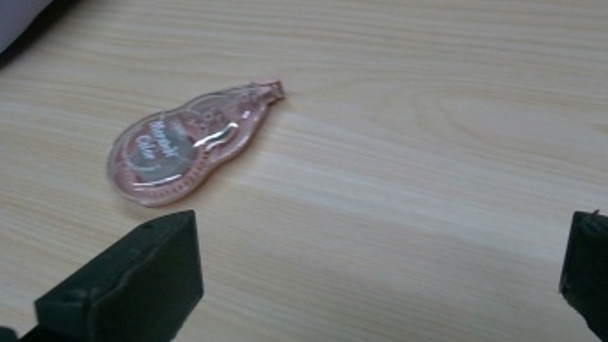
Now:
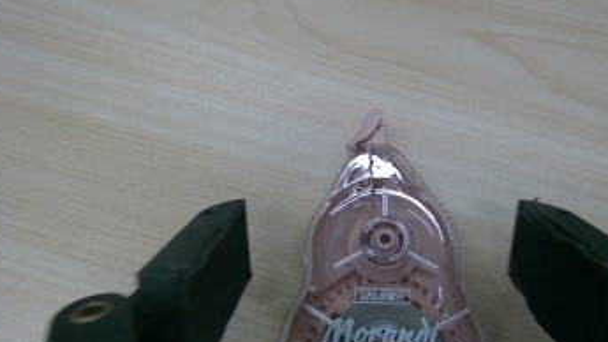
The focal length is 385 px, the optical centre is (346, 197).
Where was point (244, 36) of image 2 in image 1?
[410, 134]
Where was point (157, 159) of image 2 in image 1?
[355, 232]
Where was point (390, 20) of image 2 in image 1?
[528, 118]
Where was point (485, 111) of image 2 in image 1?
out of view
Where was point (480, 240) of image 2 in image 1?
out of view
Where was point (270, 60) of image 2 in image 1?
[434, 153]
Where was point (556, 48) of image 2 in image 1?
out of view
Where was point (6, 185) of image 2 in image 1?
[242, 252]
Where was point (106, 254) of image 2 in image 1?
[325, 307]
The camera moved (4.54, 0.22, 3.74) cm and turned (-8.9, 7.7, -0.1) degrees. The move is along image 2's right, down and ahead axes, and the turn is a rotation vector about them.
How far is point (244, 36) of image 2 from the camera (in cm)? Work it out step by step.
Match in image 1: (410, 134)
Lens distortion: small
Without the rotation = (410, 134) rotated by (8.9, -7.7, 0.1) degrees = (359, 72)
Disparity in x = 359 - 244 = 115 px
Pixels from centre = 359 - 346 = 13 px
Depth = (focal length × move right - pixels from centre × move ahead) / disparity = (385 × 4.54 - 13 × 3.74) / 115 = (1747.9 - 48.62) / 115 = 1699.28 / 115 = 14.8 cm
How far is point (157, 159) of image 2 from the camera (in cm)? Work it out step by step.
Match in image 1: (355, 232)
Lens distortion: small
Without the rotation = (355, 232) rotated by (8.9, -7.7, 0.1) degrees = (303, 172)
Disparity in x = 303 - 157 = 146 px
Pixels from centre = 303 - 346 = -43 px
Depth = (focal length × move right - pixels from centre × move ahead) / disparity = (385 × 4.54 - (-43) × 3.74) / 146 = (1747.9 - (-160.82)) / 146 = 1908.72 / 146 = 13.1 cm
